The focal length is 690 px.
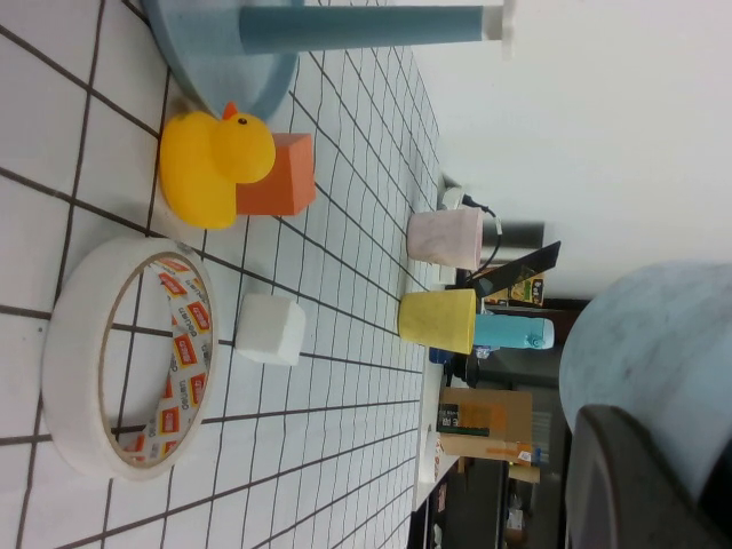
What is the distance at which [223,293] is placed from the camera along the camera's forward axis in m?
0.36

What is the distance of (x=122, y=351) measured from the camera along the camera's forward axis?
0.28 m

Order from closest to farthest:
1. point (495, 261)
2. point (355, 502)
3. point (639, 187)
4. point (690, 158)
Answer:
point (355, 502), point (690, 158), point (639, 187), point (495, 261)

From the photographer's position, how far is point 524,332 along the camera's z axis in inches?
53.95

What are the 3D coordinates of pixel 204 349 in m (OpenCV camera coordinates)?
(-0.074, 0.030, 0.311)

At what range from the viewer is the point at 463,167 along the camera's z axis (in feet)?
4.11

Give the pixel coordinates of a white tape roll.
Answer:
(127, 356)

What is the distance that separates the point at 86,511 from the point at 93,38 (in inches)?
6.80

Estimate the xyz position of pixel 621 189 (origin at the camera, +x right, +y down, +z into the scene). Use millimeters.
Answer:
(460, -170, 1279)

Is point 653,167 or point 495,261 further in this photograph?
point 495,261

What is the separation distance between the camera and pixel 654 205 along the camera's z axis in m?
1.36

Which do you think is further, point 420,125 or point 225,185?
point 420,125

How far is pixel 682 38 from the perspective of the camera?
754 millimetres

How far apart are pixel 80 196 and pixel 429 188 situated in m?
0.78

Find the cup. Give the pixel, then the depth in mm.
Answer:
[437,321], 800 mm

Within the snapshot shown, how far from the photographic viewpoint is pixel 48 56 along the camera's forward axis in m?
0.23

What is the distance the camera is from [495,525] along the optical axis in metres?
2.24

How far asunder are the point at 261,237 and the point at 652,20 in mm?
536

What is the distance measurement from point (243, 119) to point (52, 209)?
9.4cm
